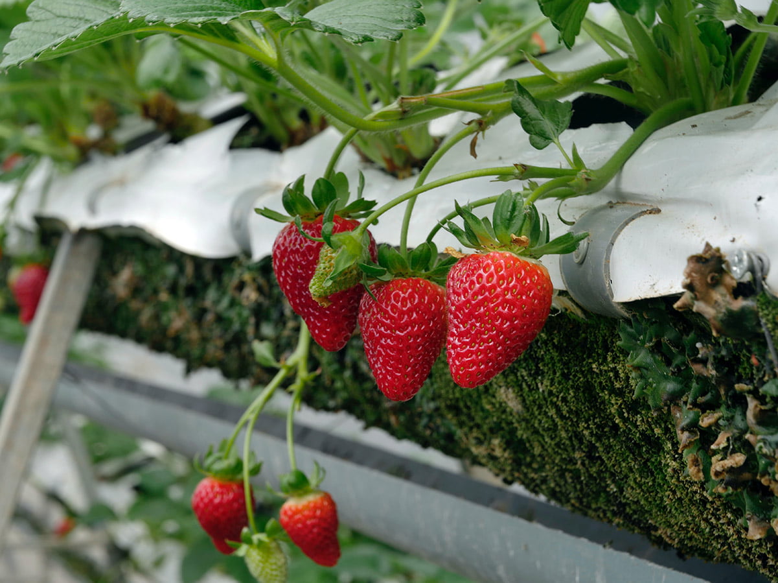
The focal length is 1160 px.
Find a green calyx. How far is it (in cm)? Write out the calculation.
Position in the image: (512, 229)
Edge pixels: (449, 221), (583, 238)
Size in pixels = √((583 - 449)² + (238 - 221)²) = 135 px
Physical size ≈ 4.1 cm
Distance from the camera = focal length × physical size / size in pixels = 1160 × 4.1 / 135 = 35.2 cm
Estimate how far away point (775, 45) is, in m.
0.40
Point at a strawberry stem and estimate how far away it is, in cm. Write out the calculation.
Position in the image: (433, 186)
Edge pixels: (353, 231), (512, 166)
Size in pixels = √((512 - 353)² + (231 - 166)²) = 172 px
Physical size ≈ 5.5 cm
Distance from the camera = focal length × physical size / size in pixels = 1160 × 5.5 / 172 = 37.1 cm
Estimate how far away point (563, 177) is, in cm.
37.7
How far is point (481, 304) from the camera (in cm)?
35.2
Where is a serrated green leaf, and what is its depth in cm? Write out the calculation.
Position in the image: (540, 116)
Edge pixels: (508, 82), (560, 133)
Size in pixels = √((560 - 508)² + (133 - 82)²) = 73 px
Physical size ≈ 2.3 cm
Distance from the camera = focal length × physical size / size in pixels = 1160 × 2.3 / 73 = 36.5 cm
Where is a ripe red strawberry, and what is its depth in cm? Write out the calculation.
Position in the image: (300, 275)
Edge pixels: (293, 222), (339, 349)
Size in pixels = √((339 - 293)² + (349 - 222)²) = 135 px
Physical size ≈ 4.6 cm
Distance from the camera = focal length × physical size / size in pixels = 1160 × 4.6 / 135 = 39.5 cm
